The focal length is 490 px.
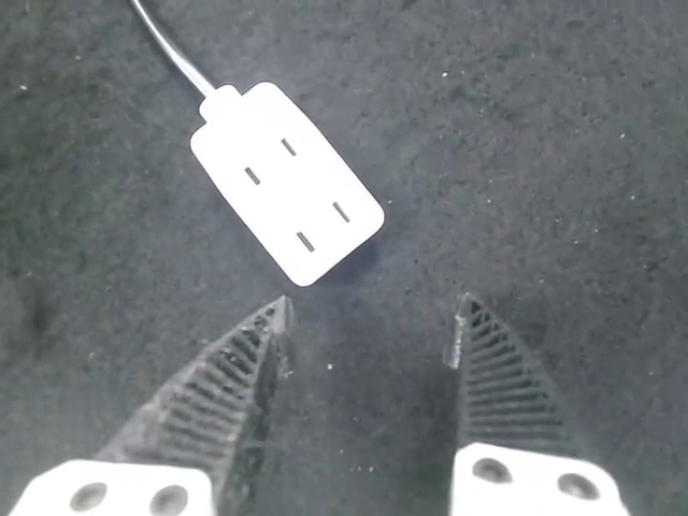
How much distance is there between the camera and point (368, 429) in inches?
5.77

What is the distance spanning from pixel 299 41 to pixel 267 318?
8.1cm

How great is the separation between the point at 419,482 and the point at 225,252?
0.090 metres

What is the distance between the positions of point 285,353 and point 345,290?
1.29 inches

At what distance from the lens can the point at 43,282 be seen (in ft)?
0.455

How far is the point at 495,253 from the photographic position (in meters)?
0.148

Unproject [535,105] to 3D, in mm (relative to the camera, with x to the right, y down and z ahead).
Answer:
(60, -44, 149)

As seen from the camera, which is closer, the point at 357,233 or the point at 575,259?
the point at 357,233

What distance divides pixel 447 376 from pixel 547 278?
0.140 ft

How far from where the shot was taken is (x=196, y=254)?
142mm

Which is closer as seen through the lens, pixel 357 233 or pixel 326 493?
pixel 357 233

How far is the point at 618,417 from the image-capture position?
0.152 m

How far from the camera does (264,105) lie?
125 mm

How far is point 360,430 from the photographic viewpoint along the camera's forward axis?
0.146m

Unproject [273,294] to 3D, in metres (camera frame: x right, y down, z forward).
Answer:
(-0.019, 0.013, 0.144)

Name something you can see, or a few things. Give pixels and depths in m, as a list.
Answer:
- white outlet block [287,183]: 0.124 m

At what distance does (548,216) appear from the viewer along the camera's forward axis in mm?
150

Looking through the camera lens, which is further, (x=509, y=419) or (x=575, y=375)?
(x=575, y=375)
